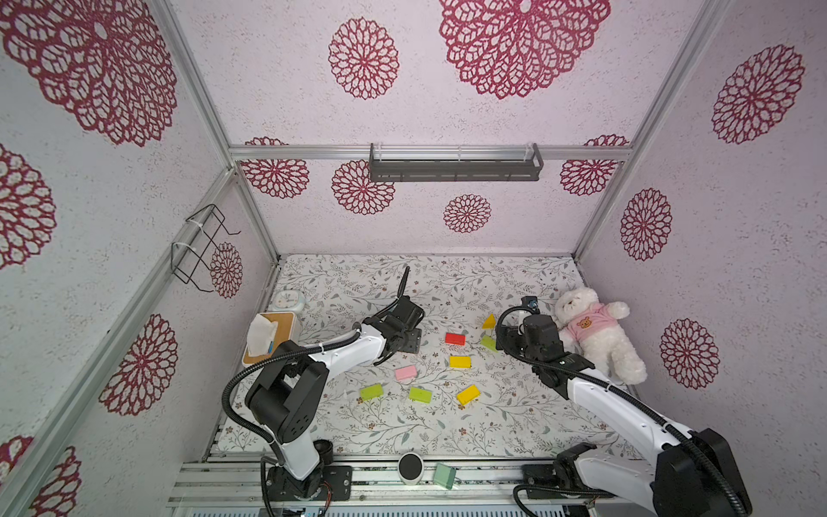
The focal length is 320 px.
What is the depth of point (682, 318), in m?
0.811
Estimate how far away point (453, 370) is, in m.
0.942
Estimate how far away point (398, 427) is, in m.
0.843
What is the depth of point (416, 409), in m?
0.869
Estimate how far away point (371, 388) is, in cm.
91.2
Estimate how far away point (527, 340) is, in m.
0.685
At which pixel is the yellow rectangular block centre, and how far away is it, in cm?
(455, 361), 96.5 cm
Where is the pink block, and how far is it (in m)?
(405, 372), 0.929 m
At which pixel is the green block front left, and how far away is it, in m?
(376, 390), 0.904 m
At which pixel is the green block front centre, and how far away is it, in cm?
(416, 394), 89.4 cm
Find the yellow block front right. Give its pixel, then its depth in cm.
(470, 393), 89.3 cm
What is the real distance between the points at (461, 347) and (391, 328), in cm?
38.1
